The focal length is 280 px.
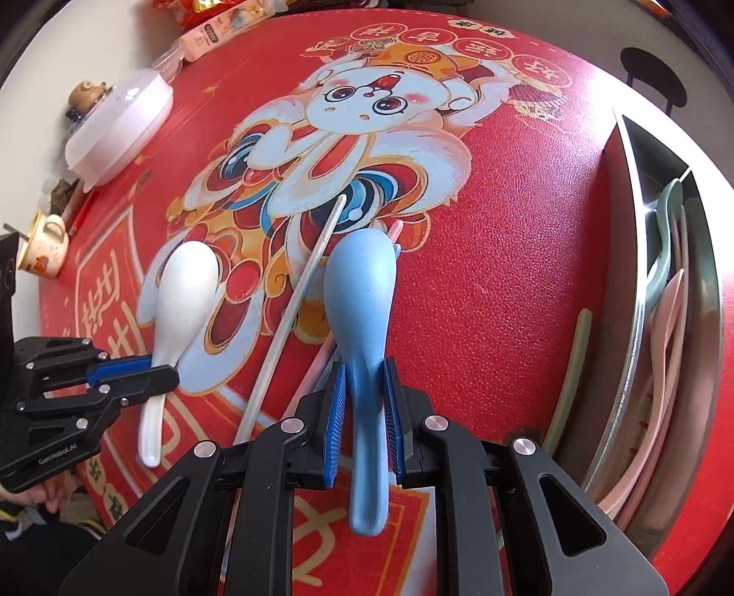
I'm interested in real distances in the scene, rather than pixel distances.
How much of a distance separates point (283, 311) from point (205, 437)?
9.0cm

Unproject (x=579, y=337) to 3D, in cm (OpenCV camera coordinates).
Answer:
(10.7, 1.6, 10.9)

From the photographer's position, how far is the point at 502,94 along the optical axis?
0.563ft

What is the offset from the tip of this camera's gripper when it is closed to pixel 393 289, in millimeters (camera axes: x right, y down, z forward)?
(15, -44, 10)

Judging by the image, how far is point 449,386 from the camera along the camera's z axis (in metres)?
0.12

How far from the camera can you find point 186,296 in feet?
0.46

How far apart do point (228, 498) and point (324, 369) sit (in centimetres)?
7.8

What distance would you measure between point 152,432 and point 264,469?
0.14 metres

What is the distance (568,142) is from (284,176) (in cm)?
21.8

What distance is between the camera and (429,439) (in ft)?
0.24

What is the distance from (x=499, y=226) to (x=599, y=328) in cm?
8.0

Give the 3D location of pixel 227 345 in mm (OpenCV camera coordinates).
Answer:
(-77, 23, 148)

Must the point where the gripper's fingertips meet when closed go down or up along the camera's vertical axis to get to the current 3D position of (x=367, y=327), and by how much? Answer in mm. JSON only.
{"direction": "up", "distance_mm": 27}

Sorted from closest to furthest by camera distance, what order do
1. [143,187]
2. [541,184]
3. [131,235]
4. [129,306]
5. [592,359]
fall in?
[592,359], [541,184], [129,306], [131,235], [143,187]

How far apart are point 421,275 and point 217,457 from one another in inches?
4.64

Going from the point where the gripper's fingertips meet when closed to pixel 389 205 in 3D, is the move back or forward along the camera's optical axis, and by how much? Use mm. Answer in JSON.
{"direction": "forward", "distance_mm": 25}

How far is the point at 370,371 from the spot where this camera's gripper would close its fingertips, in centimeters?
1.5

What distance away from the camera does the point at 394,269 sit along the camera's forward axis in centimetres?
13.1

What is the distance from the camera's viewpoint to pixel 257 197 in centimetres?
17.7

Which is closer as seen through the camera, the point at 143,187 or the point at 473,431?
the point at 473,431

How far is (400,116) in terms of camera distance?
0.583 feet

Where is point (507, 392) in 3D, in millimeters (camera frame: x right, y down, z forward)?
(67, 41, 115)

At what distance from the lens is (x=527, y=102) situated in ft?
0.54

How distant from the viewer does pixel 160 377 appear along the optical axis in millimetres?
132

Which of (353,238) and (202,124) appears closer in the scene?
(353,238)

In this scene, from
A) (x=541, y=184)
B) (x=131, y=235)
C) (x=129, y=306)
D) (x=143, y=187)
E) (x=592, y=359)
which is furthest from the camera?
(x=143, y=187)

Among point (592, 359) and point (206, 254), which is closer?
point (592, 359)
